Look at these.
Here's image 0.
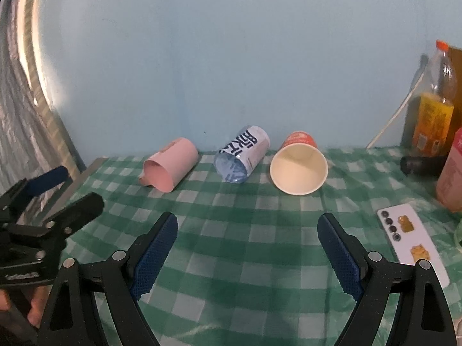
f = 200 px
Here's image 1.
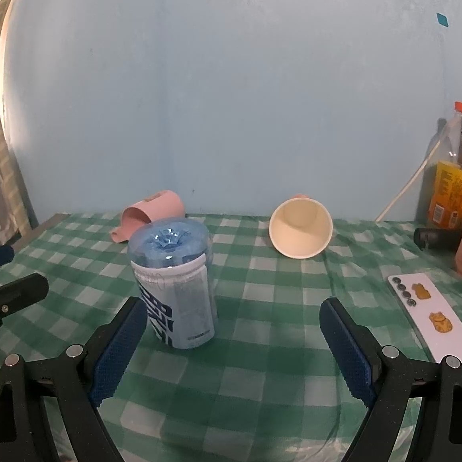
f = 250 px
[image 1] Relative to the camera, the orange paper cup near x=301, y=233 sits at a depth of 37.6 cm.
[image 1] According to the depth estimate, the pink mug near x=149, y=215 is 34.4 cm from the camera.
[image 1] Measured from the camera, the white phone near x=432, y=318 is 20.2 cm away.
